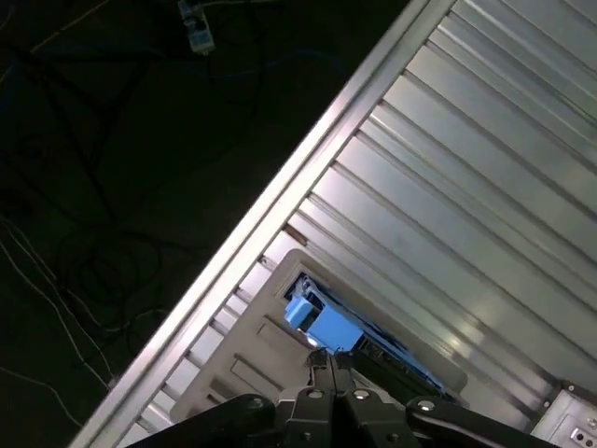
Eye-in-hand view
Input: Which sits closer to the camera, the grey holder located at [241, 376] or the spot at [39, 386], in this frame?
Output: grey holder located at [241, 376]
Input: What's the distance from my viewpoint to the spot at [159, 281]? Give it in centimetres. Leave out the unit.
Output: 117.9
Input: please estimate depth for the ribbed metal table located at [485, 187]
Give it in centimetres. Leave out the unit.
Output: 37.1
